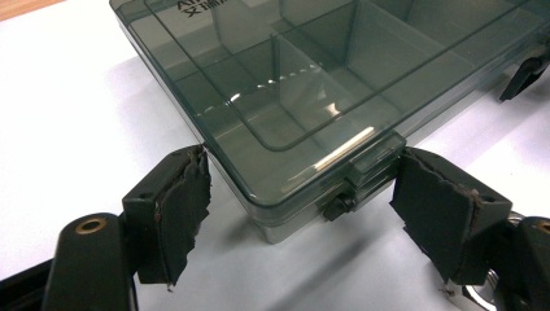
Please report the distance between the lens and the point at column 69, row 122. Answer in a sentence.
The distance from the camera to the point at column 69, row 122 comes out to 15.1 centimeters.

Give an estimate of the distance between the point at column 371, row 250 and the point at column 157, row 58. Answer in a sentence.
The actual distance between the point at column 371, row 250 and the point at column 157, row 58 is close to 11.3 centimeters.

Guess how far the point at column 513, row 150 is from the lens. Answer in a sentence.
The camera depth at the point at column 513, row 150 is 13.3 centimeters.

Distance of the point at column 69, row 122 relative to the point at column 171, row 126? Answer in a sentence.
A string stretched from the point at column 171, row 126 to the point at column 69, row 122 would measure 5.8 centimeters.

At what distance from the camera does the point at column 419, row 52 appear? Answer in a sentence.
The estimated depth of the point at column 419, row 52 from the camera is 12.1 centimeters.

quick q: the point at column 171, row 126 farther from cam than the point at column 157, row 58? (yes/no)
yes

